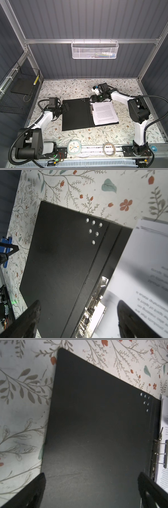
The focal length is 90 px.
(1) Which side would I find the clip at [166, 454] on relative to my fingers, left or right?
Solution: right
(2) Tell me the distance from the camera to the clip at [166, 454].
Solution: 0.272 m
